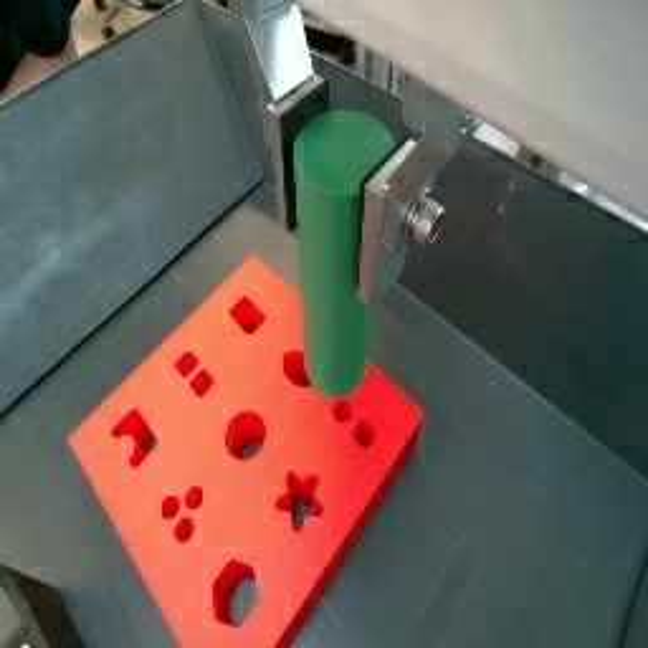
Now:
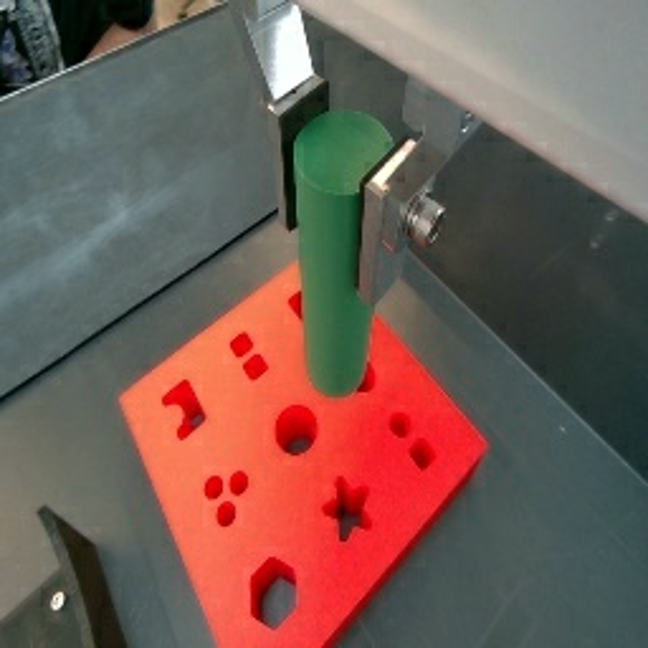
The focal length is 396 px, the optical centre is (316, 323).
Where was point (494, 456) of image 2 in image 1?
[434, 422]
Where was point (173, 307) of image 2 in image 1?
[117, 338]
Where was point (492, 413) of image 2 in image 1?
[430, 383]
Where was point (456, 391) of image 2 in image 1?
[396, 368]
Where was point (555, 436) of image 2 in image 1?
[487, 393]
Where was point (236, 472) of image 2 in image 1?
[191, 487]
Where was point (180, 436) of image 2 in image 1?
[133, 465]
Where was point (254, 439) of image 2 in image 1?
[206, 452]
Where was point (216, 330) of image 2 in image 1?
[160, 354]
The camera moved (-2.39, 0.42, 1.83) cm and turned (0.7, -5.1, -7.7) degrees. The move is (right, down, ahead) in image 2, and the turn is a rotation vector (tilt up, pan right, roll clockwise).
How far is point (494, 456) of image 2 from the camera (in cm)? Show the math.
Same point in image 1: (434, 422)
Lens distortion: small, but non-square pixels can throw off triangulation
Depth ≈ 36.6 cm
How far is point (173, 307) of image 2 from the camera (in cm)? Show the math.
Same point in image 1: (117, 338)
Lens distortion: small
Without the rotation = (117, 338) rotated by (-0.7, 5.1, 7.7) degrees = (159, 319)
Disparity in x = 159 - 173 = -14 px
Pixels from centre = 159 - 316 = -157 px
Depth = (focal length × move right - pixels from centre × move ahead) / disparity = (396 × (-2.39) - (-157) × 1.83) / (-14) = (-946.44 - (-287.31)) / (-14) = -659.13 / (-14) = 47.1 cm
